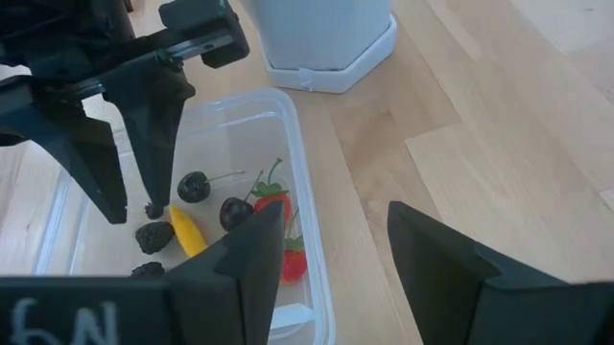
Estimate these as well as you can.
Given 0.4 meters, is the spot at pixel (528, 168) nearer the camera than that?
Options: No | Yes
Yes
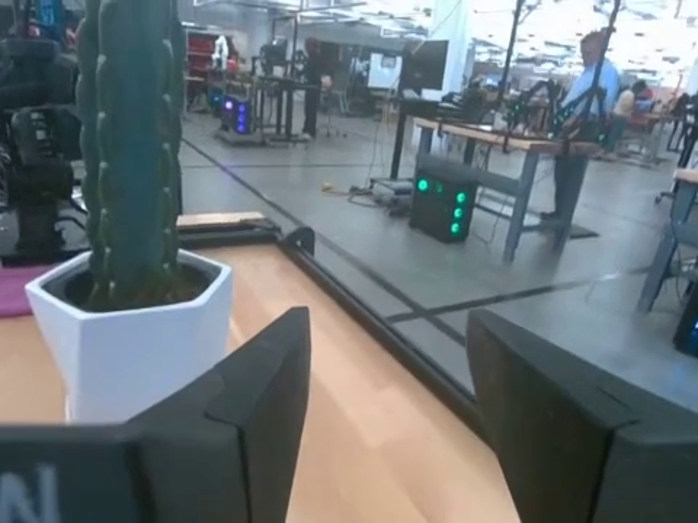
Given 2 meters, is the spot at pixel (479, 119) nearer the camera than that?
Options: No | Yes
No
